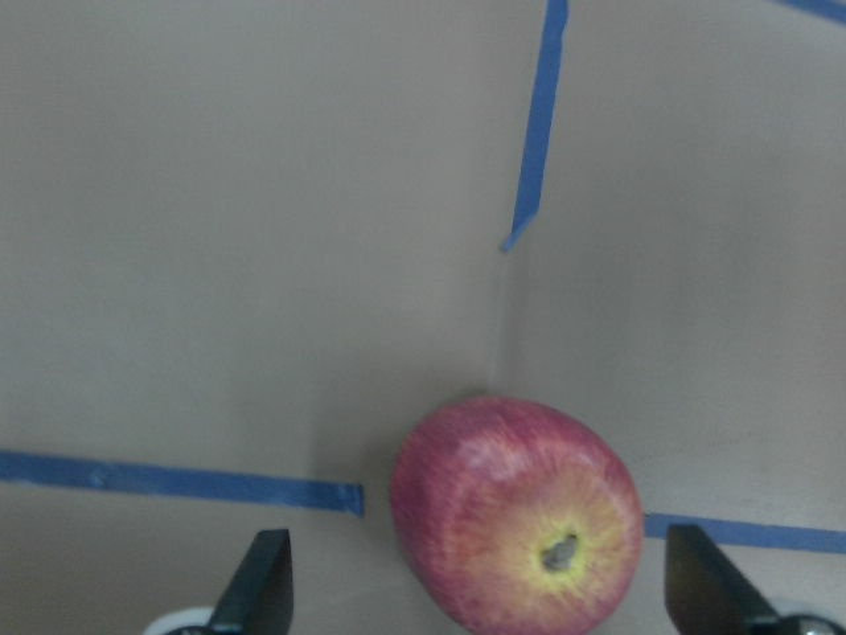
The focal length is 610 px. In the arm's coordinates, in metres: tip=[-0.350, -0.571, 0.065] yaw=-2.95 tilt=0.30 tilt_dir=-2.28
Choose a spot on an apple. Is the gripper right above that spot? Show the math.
Apple: pixel (516, 516)
Going straight down, the gripper lands at: (460, 527)
Error right in the picture ≈ 0.015 m
Error up in the picture ≈ 0.003 m
Picture right, in the arm's axes = (cos(yaw), sin(yaw)) = (cos(-2.95), sin(-2.95)) = (-0.982, -0.190)
Picture up, in the arm's axes = (-sin(yaw), cos(yaw)) = (0.190, -0.982)
Move = error right × picture right + error up × picture up = 0.015 × (-0.982, -0.190) + 0.003 × (0.190, -0.982) = (-0.014, -0.006) m
Target = tip + move = (-0.350, -0.571) + (-0.014, -0.006) = (-0.364, -0.577) m
Distance to move = √((-0.014)² + (-0.006)²) = 0.015 m
Lined up (within 0.02 m)? 0.015 < 0.02, so yes
